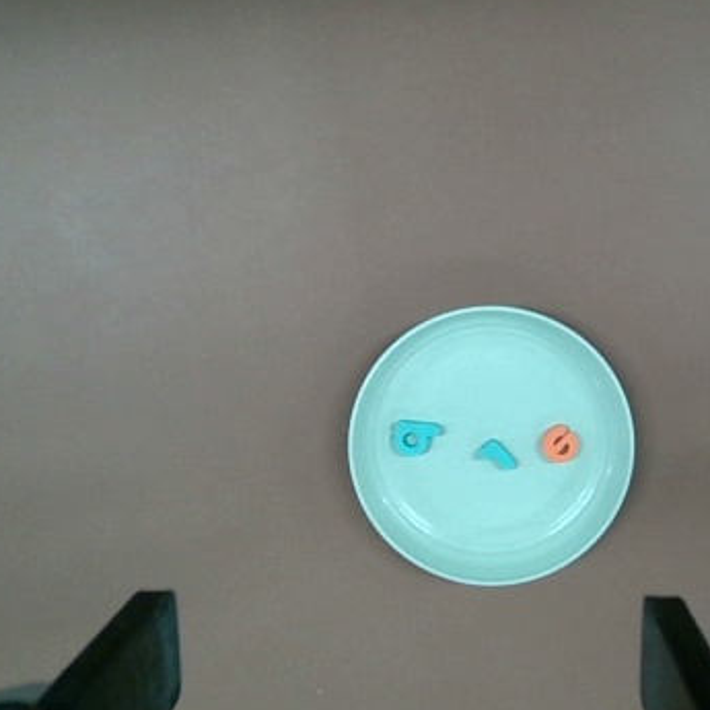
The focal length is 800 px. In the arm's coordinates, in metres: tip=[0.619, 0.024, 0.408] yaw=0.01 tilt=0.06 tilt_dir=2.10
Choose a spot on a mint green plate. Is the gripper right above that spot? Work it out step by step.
Mint green plate: at (490, 373)
Where the gripper would land: (468, 373)
Error right in the picture: about 0.015 m
Error up in the picture: about 0.000 m
Picture right, in the arm's axes = (cos(yaw), sin(yaw)) = (cos(0.01), sin(0.01)) = (1.000, 0.010)
Picture up, in the arm's axes = (-sin(yaw), cos(yaw)) = (-0.010, 1.000)
Move = error right * picture right + error up * picture up = 0.015 * (1.000, 0.010) + 0.000 * (-0.010, 1.000) = (0.015, 0.000) m
New position = tip + move = (0.619, 0.024) + (0.015, 0.000) = (0.634, 0.024) m
Length of the move = sqrt(0.015^2 + 0.000^2) = 0.015 m
Lined up (within 0.02 m)? 0.015 < 0.02, so yes
